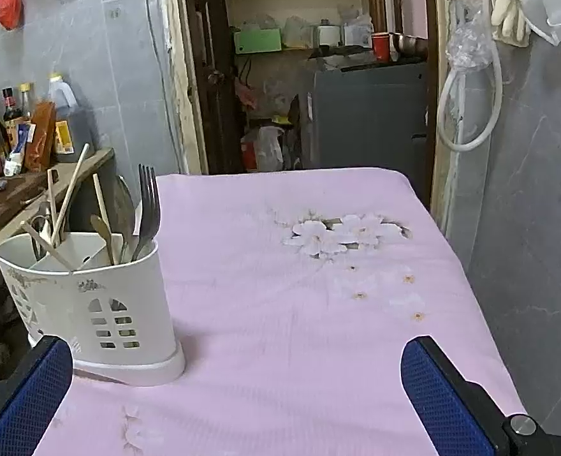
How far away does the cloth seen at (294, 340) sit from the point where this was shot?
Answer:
around 0.380 meters
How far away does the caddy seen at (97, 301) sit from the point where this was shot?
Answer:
around 0.291 meters
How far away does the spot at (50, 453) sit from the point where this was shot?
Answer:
around 0.237 meters
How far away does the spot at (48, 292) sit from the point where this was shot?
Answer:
around 0.289 meters
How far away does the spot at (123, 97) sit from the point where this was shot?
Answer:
around 0.951 meters
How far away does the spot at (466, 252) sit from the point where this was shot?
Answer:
around 1.127 meters
